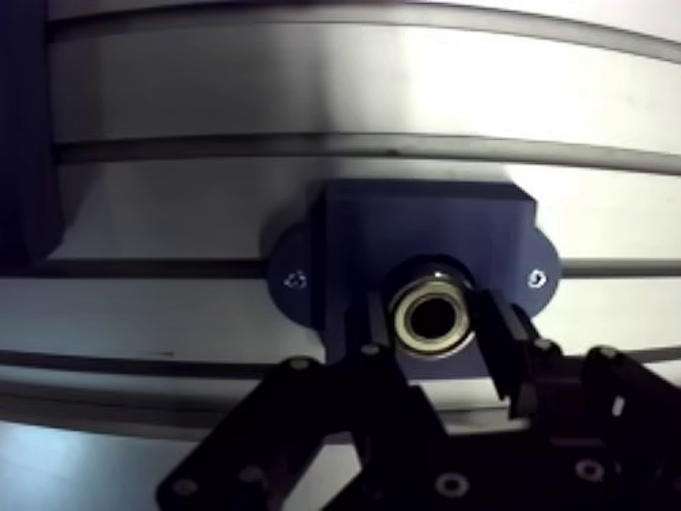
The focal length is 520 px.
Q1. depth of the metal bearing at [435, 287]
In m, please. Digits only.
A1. 0.174

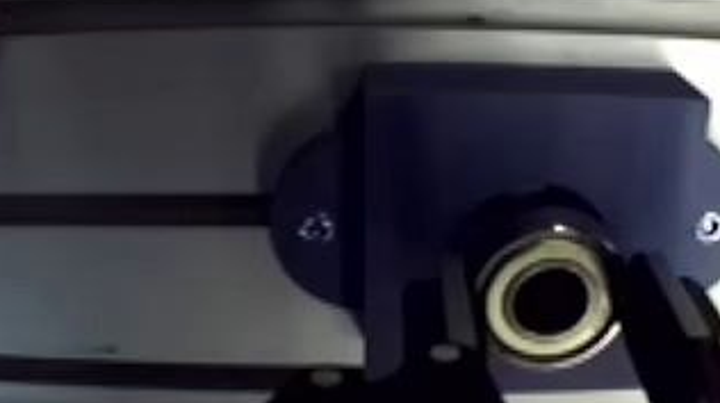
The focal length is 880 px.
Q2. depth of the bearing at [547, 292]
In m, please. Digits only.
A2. 0.180

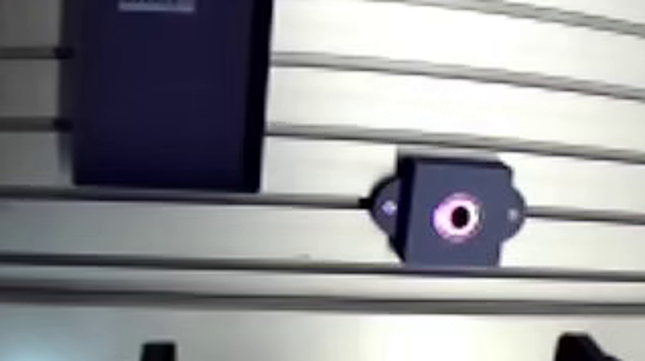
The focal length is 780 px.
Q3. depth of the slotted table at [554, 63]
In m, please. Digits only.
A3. 0.557

